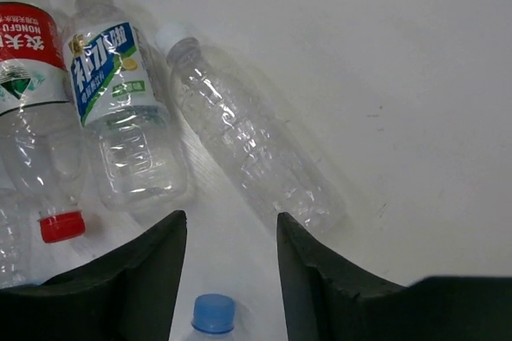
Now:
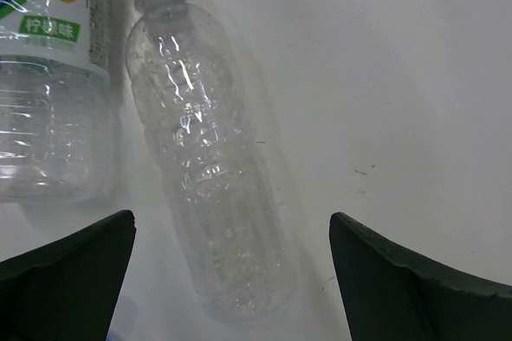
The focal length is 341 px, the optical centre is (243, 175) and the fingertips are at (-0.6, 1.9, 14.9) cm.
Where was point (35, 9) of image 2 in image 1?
[117, 81]
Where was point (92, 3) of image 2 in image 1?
[146, 67]
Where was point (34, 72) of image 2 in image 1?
[127, 118]
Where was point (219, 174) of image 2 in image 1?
[262, 155]
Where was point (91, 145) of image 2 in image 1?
[173, 163]
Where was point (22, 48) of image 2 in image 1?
[116, 105]
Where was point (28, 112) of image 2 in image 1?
[132, 147]
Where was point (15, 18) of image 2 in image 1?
[108, 90]
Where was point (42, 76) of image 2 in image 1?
[132, 119]
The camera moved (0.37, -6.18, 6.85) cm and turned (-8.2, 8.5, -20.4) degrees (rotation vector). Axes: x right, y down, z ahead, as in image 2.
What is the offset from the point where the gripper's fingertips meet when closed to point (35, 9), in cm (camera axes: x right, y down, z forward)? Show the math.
In image 1: (117, 81)
Lens distortion: small
With the camera's turn undone = (117, 81) rotated by (8.2, -8.5, 20.4) degrees = (103, -35)
Parallax in x = 103 - 35 = 68 px
Pixels from centre = 103 - 243 = -140 px
Depth = (focal length · move right - pixels from centre · move ahead) / parallax = (341 · 0.37 - (-140) · 6.85) / 68 = (126.17 - (-959)) / 68 = 1085.17 / 68 = 16.0 cm
Right of the camera ≈ -10.0 cm
Down from the camera ≈ -7.9 cm
Offset = (right, down, depth) - fingertips = (-10.0, -7.9, 16.0) - (-0.6, 1.9, 14.9) = (-9.4, -9.8, 1.1) cm
Between the fingers? no
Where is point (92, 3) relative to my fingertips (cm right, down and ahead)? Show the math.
In image 1: (146, 67)
Lens distortion: small
With the camera's turn undone = (146, 67) rotated by (8.2, -8.5, 20.4) degrees = (140, -36)
Parallax in x = 140 - 92 = 48 px
Pixels from centre = 140 - 243 = -103 px
Depth = (focal length · move right - pixels from centre · move ahead) / parallax = (341 · 0.37 - (-103) · 6.85) / 48 = (126.17 - (-705.55)) / 48 = 831.72 / 48 = 17.3 cm
Right of the camera ≈ -7.8 cm
Down from the camera ≈ -8.8 cm
Offset = (right, down, depth) - fingertips = (-7.8, -8.8, 17.3) - (-0.6, 1.9, 14.9) = (-7.2, -10.7, 2.4) cm
Between the fingers? no
